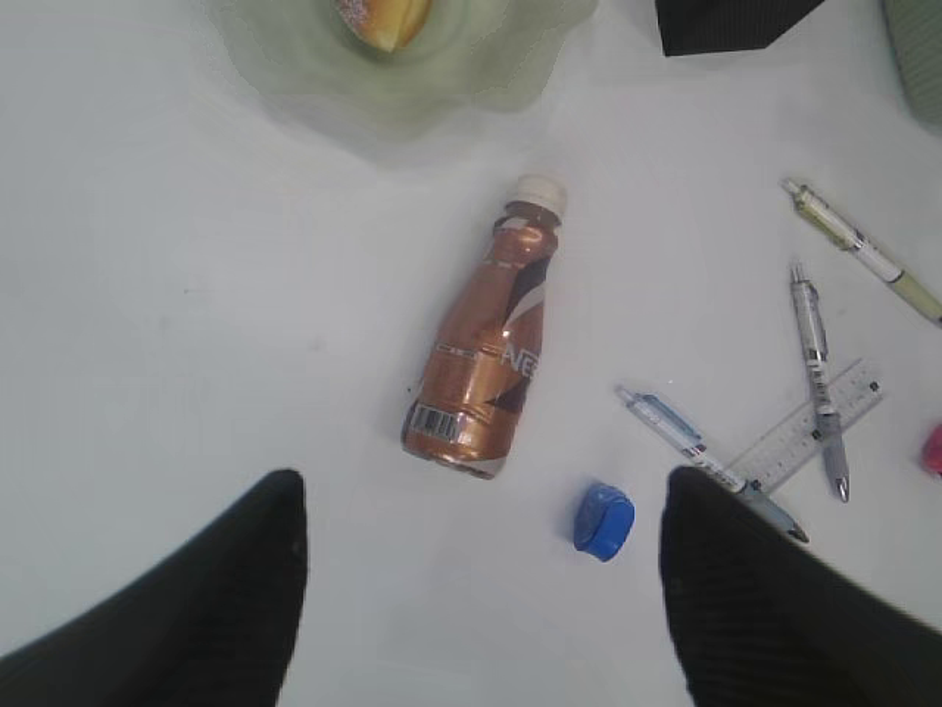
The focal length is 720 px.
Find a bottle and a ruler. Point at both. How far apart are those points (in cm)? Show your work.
Bottle: at (482, 364), depth: about 36.4 cm
Ruler: at (783, 449), depth: about 44.1 cm
Gap across the image: about 19.2 cm
Depth gap = 44.1 - 36.4 = 7.7 cm
Distance = sqrt(gap across the image^2 + depth gap^2) = sqrt(19.2^2 + 7.7^2) = 20.7 cm
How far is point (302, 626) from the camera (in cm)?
39.4
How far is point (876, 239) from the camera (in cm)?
46.9
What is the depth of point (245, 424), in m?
0.396
